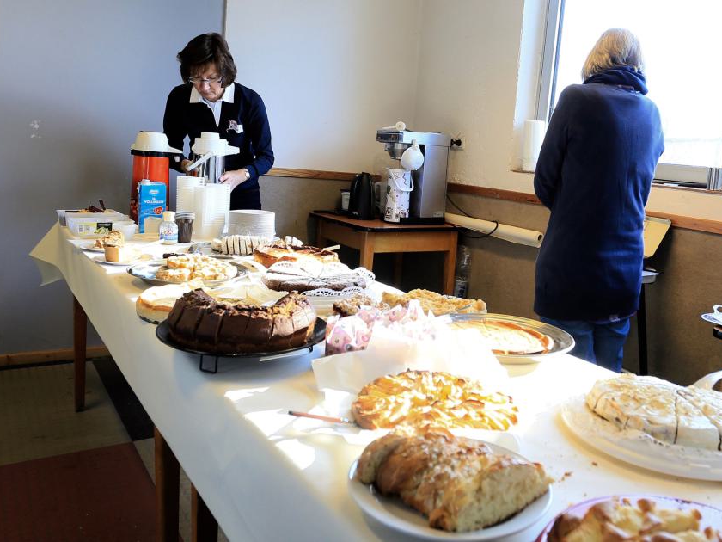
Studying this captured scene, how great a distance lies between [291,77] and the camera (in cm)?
379

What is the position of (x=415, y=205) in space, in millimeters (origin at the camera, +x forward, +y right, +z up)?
(3656, 310, 366)

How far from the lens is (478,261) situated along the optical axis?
3.70 meters

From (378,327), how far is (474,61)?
9.51ft

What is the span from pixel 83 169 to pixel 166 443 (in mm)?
2460

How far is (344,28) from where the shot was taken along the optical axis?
12.8 feet

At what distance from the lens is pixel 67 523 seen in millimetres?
2067

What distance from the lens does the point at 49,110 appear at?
334 cm

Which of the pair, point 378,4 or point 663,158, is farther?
point 378,4

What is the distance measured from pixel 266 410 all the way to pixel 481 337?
468 mm

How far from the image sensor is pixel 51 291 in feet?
11.6

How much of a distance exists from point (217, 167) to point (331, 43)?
1693 millimetres

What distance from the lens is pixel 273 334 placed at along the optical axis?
1.10 meters

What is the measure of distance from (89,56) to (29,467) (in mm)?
1949

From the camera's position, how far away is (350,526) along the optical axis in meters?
0.69

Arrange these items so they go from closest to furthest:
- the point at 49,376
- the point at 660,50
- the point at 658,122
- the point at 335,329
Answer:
1. the point at 335,329
2. the point at 658,122
3. the point at 660,50
4. the point at 49,376

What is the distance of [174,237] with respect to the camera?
2339mm

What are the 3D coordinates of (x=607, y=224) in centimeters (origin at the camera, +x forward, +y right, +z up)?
(207, 80, 15)

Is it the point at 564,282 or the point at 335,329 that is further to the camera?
the point at 564,282

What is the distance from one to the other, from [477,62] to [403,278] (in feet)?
4.68

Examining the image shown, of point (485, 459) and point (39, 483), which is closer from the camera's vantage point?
point (485, 459)

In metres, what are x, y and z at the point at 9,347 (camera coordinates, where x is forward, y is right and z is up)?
(3.52, -1.72, -0.38)

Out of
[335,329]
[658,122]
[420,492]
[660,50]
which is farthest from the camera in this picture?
[660,50]
